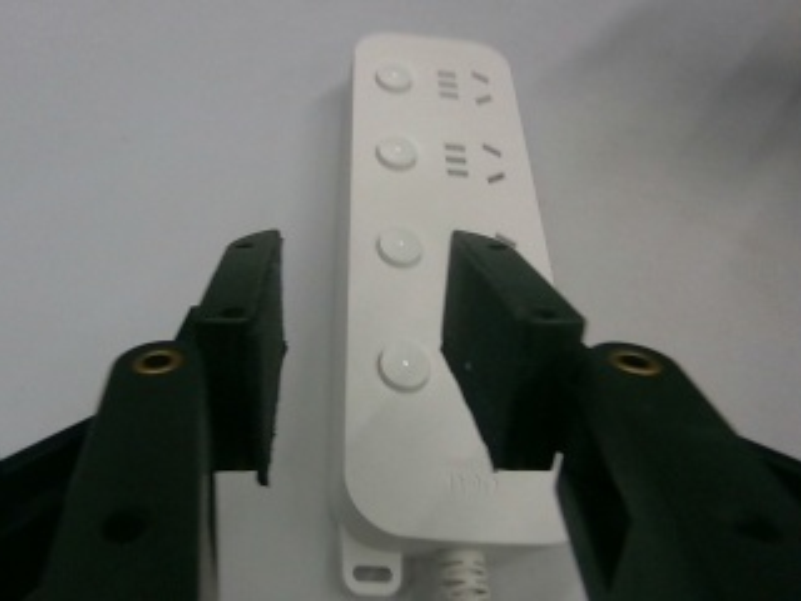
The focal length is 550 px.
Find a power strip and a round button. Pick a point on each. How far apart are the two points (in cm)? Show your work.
Power strip: pixel (439, 164), depth ~ 20.1 cm
Round button: pixel (404, 356), depth ~ 15.9 cm
Difference across the image ~ 6.9 cm
Depth difference = 20.1 - 15.9 = 4.2 cm
Total distance = sqrt(difference across the image**2 + depth difference**2) = sqrt(6.9**2 + 4.2**2) = 8.1 cm
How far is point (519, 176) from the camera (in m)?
0.201
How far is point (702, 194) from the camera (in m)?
0.246
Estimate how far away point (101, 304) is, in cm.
19.3
